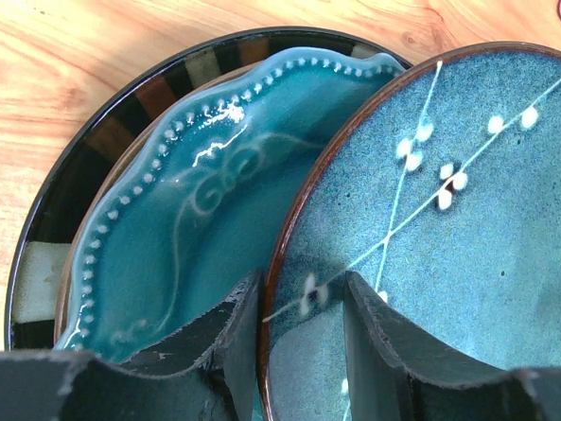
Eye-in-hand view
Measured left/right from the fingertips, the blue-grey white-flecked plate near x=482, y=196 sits 7.4 centimetres to the right.
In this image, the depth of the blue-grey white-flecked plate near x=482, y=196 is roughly 17.0 centimetres.
